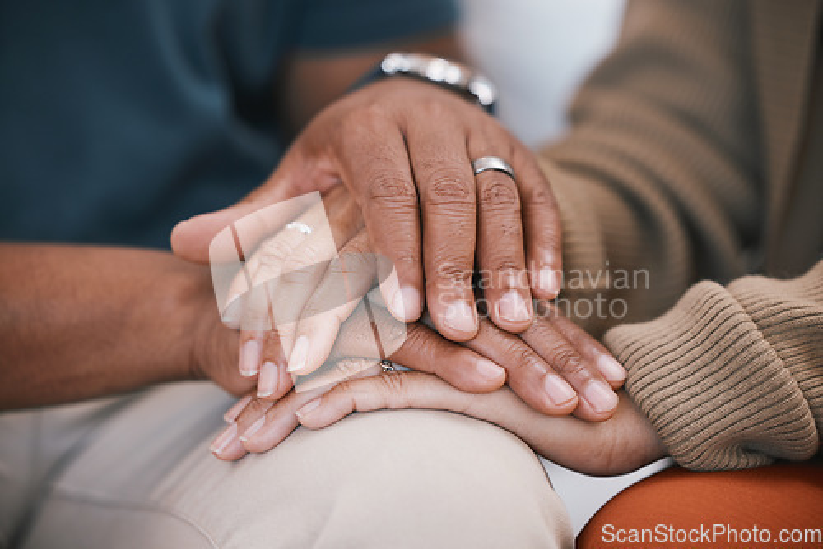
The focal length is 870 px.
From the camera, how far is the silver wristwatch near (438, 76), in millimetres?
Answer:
I'd estimate 378 millimeters.
